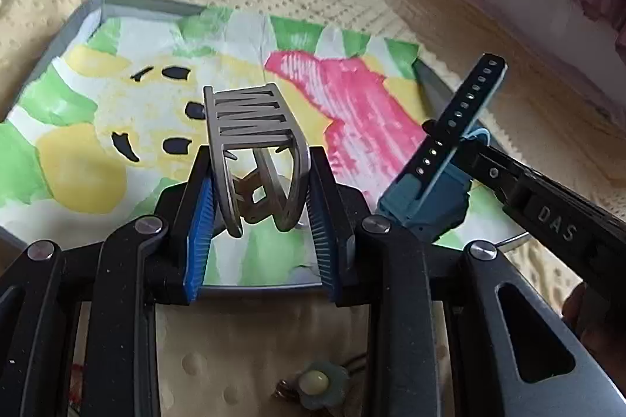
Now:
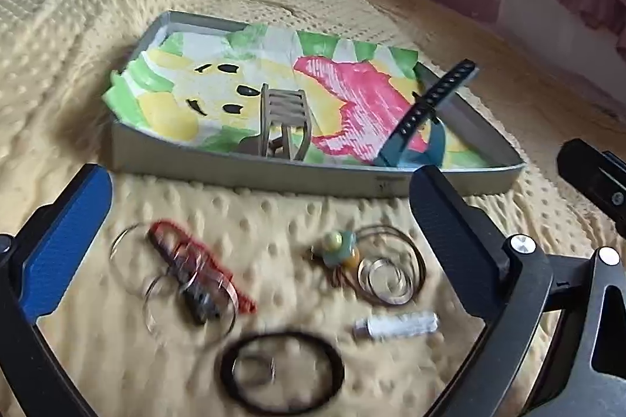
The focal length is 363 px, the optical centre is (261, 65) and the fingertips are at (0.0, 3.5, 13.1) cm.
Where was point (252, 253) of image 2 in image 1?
[202, 403]
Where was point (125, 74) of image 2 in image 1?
[14, 112]
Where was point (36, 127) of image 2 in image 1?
out of view
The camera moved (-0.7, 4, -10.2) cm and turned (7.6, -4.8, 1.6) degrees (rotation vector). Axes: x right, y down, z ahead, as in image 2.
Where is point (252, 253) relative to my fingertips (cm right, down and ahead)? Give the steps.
Same point in image 1: (202, 403)
Lens distortion: too large to triangulate
Estimated depth ~ 17.8 cm
Right of the camera ~ -0.5 cm
Down from the camera ~ 10.2 cm
Offset = (right, down, depth) - fingertips = (-0.5, 10.2, 17.8) - (0.0, 3.5, 13.1) = (-0.5, 6.7, 4.7) cm
Would the fingertips close on that exact spot? no
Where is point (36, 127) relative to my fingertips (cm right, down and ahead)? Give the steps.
Same point in image 1: out of view, so can't triangulate
Estimated depth ~ 20.4 cm
Right of the camera ~ -14.9 cm
Down from the camera ~ 4.1 cm
Offset = (right, down, depth) - fingertips = (-14.9, 4.1, 20.4) - (0.0, 3.5, 13.1) = (-14.9, 0.6, 7.3) cm
Would the fingertips close on that exact spot? no
